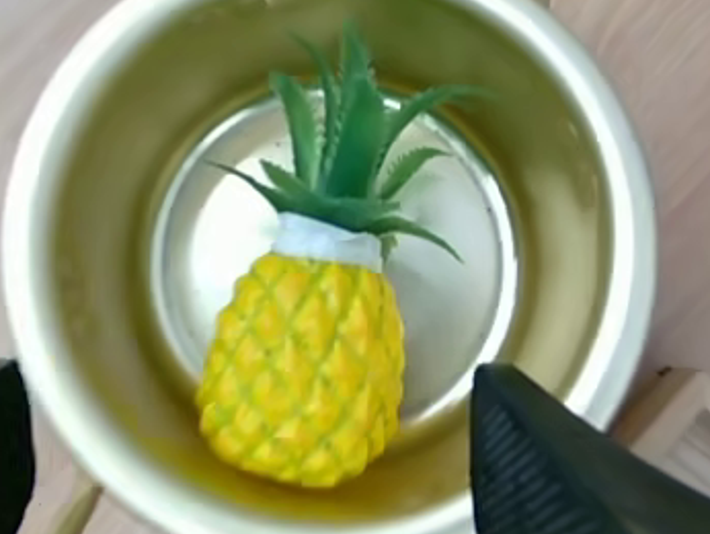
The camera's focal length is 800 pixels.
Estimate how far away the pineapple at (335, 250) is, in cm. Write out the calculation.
Physical size ≈ 12.3 cm
Opposite edges: (307, 486), (360, 43)
Size in the image = √((360 - 307)² + (486 - 43)²) = 446 px
Distance = focal length × physical size / size in the image = 800 × 12.3 / 446 = 22.1 cm
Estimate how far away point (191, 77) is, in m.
0.242
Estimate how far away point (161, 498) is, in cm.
18.2
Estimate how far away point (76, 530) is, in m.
0.243
